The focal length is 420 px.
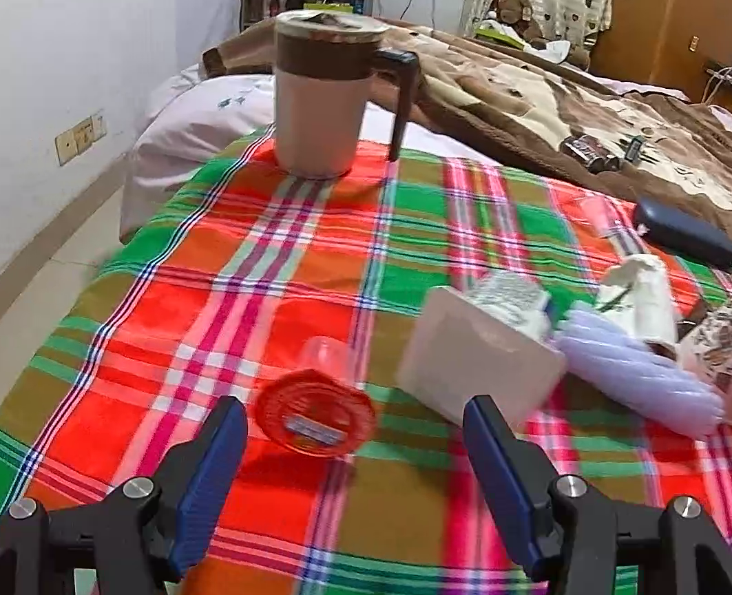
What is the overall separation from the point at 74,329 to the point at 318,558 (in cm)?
17.5

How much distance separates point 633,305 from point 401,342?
0.483 ft

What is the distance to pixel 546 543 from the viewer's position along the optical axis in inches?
2.55

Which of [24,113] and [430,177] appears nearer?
[430,177]

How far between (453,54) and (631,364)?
3.578 ft

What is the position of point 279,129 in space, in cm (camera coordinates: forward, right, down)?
(32.5, -7.1, -13.9)

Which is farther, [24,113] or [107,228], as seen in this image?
[107,228]

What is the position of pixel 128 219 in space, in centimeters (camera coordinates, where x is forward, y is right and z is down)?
(56.7, -36.3, -11.9)

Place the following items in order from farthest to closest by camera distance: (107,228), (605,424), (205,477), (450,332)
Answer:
1. (107,228)
2. (605,424)
3. (450,332)
4. (205,477)

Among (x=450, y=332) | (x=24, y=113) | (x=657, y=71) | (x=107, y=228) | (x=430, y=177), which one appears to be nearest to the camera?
(x=450, y=332)

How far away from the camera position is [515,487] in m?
0.078

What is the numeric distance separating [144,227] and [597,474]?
318 millimetres

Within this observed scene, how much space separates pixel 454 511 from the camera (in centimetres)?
15.3

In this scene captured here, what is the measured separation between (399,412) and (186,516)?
0.419 ft

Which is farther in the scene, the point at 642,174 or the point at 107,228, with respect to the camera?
the point at 107,228

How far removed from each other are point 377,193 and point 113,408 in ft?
0.813

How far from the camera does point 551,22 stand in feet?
6.620

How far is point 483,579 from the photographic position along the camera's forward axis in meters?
0.132

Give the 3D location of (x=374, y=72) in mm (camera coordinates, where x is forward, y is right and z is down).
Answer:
(293, 7, -173)

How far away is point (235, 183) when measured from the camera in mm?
323

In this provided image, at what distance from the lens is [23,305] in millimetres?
825

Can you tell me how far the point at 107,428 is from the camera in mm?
157

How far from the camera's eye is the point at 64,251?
0.991 metres
